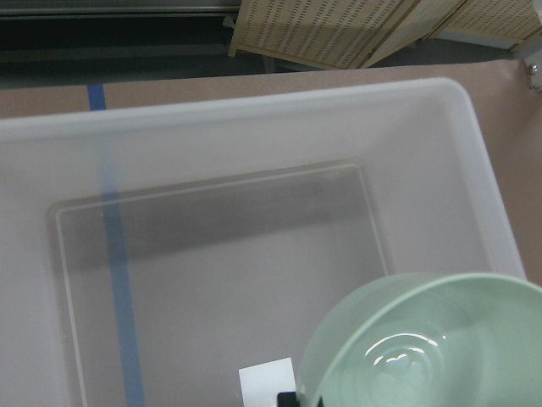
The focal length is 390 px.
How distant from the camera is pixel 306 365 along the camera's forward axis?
0.173 meters

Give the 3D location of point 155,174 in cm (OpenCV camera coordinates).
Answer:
(-7.0, -1.9, 23.7)

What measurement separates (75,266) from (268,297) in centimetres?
12.0

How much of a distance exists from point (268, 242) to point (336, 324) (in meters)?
0.102

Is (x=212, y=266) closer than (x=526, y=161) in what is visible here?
Yes

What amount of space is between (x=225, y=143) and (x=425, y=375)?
0.160 m

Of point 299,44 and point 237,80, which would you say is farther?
point 299,44

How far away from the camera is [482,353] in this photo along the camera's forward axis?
195mm

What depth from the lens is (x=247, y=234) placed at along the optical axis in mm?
266

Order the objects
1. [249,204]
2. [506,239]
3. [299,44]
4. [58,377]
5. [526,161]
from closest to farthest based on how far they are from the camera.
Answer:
[506,239], [58,377], [249,204], [526,161], [299,44]

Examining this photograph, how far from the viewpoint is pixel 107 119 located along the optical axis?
16.3 cm

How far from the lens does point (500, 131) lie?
0.343m

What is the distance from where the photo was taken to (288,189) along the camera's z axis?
0.280 meters

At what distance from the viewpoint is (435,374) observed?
201mm

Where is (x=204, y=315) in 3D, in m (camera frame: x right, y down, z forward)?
(-0.042, 0.069, 0.249)

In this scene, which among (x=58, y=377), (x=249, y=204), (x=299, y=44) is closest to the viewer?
(x=58, y=377)

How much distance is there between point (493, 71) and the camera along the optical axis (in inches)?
13.94

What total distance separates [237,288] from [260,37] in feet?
3.412

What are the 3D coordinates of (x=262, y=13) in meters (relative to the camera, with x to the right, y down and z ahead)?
(-0.025, -0.506, 1.040)

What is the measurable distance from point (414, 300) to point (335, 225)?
3.80 inches

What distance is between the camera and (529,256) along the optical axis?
0.325 metres

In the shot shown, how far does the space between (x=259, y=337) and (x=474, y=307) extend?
0.128 metres

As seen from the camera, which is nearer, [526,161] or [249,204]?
[249,204]
